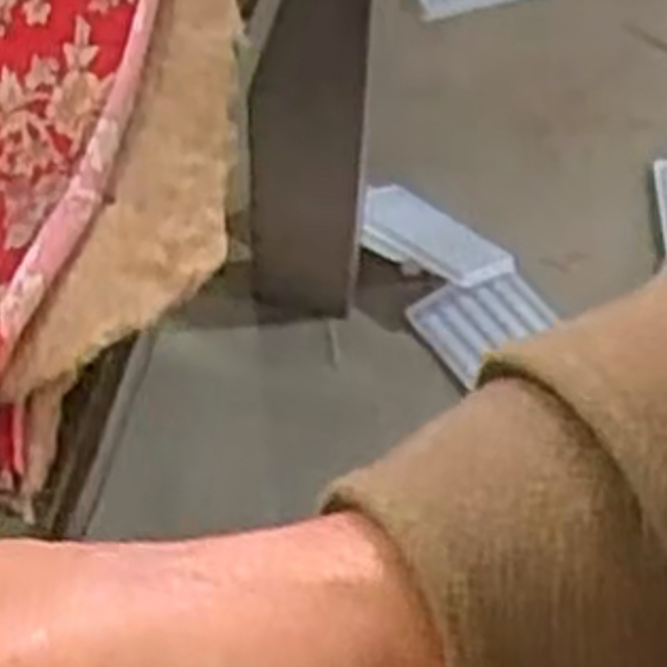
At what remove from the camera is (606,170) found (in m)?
1.29

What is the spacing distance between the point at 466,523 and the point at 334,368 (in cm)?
87.5

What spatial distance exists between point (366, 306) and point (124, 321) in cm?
81.5

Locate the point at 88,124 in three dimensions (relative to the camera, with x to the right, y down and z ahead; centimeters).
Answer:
(-6.4, -5.5, 38.0)

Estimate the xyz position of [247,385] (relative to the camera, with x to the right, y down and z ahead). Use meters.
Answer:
(-0.066, 0.039, 1.123)

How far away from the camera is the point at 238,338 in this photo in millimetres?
1143

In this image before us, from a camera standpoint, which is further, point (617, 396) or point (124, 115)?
point (124, 115)

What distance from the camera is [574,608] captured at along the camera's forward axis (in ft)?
0.85

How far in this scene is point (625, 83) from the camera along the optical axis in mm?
1301

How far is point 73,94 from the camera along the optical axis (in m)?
0.39

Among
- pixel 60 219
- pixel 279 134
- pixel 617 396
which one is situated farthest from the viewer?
pixel 279 134

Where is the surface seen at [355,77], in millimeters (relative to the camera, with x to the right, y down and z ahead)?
(14, -159, 913)

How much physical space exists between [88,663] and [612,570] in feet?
0.30

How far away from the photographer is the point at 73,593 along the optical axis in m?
0.24

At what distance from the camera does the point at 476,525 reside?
256 mm

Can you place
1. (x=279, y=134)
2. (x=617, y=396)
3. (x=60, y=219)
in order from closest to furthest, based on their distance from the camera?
(x=617, y=396), (x=60, y=219), (x=279, y=134)

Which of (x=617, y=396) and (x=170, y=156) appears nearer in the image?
(x=617, y=396)

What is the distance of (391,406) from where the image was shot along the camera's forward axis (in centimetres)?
112.6

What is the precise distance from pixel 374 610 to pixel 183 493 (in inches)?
33.40

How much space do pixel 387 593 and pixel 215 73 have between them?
0.613 ft

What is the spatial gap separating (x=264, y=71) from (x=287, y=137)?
7.1cm

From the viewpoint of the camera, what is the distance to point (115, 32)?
396 mm
